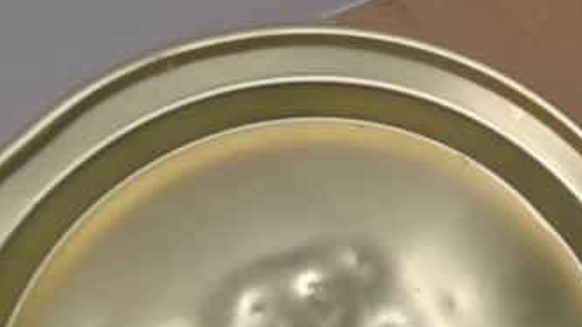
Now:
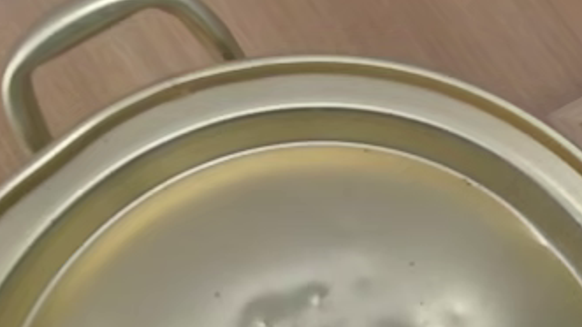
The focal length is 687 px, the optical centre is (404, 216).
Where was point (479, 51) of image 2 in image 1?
hidden
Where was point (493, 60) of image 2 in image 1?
hidden
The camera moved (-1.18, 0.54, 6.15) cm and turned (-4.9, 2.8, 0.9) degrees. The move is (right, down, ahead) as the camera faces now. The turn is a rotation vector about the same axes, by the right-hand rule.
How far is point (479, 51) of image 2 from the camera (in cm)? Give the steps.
Match in image 1: hidden, so can't triangulate
Estimated depth ≈ 25.8 cm
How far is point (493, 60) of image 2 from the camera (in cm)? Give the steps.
Match in image 1: hidden, so can't triangulate
Estimated depth ≈ 25.7 cm
